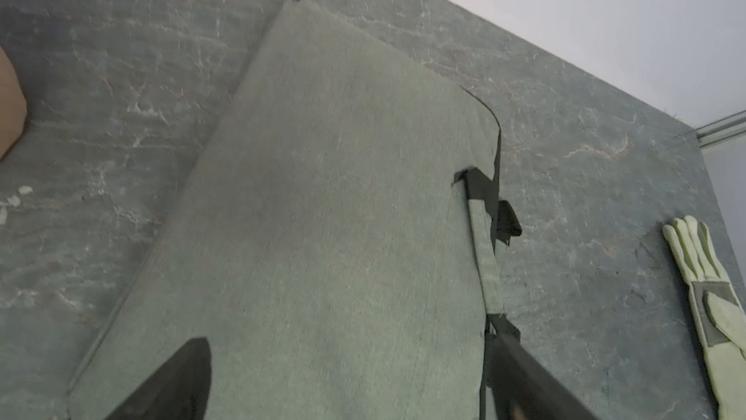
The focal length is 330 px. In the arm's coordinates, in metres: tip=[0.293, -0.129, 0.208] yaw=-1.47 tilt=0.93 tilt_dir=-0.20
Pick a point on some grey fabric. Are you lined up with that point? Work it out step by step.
Grey fabric: pixel (309, 262)
Spot straight below the gripper: (254, 335)
Offset right in the picture ≈ 0.037 m
Offset up in the picture ≈ 0.049 m
Picture right, in the arm's axes = (cos(yaw), sin(yaw)) = (cos(-1.47), sin(-1.47)) = (0.101, -0.995)
Picture up, in the arm's axes = (-sin(yaw), cos(yaw)) = (0.995, 0.101)
Move = offset right × picture right + offset up × picture up = 0.037 × (0.101, -0.995) + 0.049 × (0.995, 0.101) = (0.052, -0.032) m
New position = tip + move = (0.293, -0.129) + (0.052, -0.032) = (0.345, -0.161) m
Length of the move = √(0.052² + (-0.032)²) = 0.061 m
Lined up (within 0.02 m)? 0.061 ≥ 0.02, so no
